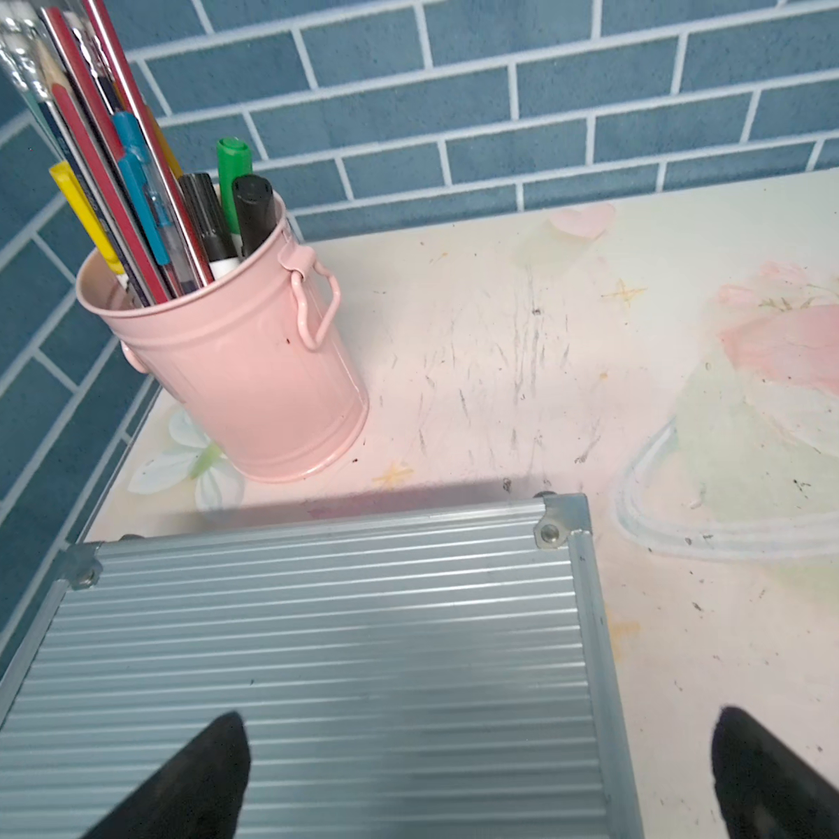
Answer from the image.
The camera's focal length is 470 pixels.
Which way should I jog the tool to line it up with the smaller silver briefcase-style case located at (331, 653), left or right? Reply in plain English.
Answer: For alignment with the smaller silver briefcase-style case located at (331, 653), the direction of travel is left.
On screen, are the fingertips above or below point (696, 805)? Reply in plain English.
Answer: In the picture, the fingertips are above point (696, 805).
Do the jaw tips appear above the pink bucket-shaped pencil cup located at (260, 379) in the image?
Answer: No.
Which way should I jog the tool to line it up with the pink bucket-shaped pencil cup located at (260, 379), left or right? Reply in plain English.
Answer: For alignment with the pink bucket-shaped pencil cup located at (260, 379), the direction of travel is left.
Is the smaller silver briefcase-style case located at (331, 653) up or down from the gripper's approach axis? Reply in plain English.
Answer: In the end effector's frame, the vertical direction toward the smaller silver briefcase-style case located at (331, 653) is down.
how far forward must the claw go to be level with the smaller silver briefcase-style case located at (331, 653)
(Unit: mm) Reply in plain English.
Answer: The forward distance from the fingertips along the approach axis to the smaller silver briefcase-style case located at (331, 653) is 52 millimetres.
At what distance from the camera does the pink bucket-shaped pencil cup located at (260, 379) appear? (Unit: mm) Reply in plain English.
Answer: From where the picture was taken, the pink bucket-shaped pencil cup located at (260, 379) is about 219 millimetres away.
